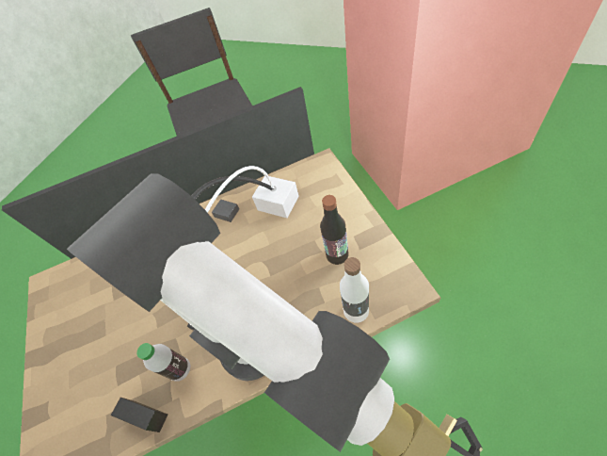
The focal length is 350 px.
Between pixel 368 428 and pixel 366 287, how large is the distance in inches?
13.44

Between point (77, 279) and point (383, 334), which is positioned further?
point (383, 334)

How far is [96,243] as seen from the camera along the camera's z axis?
0.334 meters

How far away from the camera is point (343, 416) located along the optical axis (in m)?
0.361

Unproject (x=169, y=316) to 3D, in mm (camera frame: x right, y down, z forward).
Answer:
(-340, 225, 903)

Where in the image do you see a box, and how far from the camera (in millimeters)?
(139,415), 723 millimeters

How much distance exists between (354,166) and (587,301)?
133.9 cm

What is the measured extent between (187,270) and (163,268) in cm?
2.4

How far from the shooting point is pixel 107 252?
1.083 ft

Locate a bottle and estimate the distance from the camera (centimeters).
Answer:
(354, 291), 69.2 centimeters

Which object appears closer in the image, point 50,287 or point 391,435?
point 391,435

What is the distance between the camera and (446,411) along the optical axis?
4.519 feet

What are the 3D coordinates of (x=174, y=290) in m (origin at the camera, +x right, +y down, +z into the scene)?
(-0.130, 0.064, 0.359)

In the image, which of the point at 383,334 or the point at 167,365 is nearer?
the point at 167,365

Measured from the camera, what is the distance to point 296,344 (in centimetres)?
37.3

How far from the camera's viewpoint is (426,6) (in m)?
1.087

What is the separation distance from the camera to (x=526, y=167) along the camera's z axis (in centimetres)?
197.1

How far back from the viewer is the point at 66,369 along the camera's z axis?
0.866 m

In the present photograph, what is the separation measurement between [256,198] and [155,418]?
571 mm
